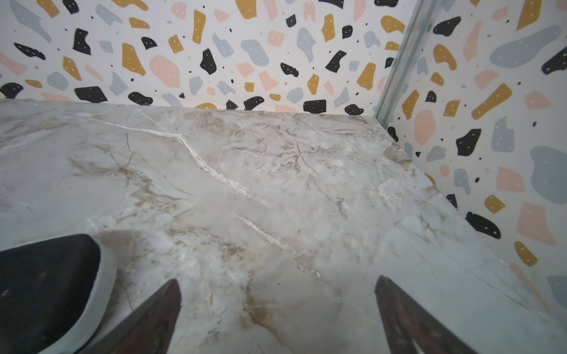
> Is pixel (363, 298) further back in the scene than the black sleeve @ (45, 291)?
yes
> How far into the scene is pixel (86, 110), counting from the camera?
15.2 inches
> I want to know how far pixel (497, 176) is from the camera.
10.6 inches
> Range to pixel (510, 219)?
10.0 inches
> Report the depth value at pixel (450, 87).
13.2 inches
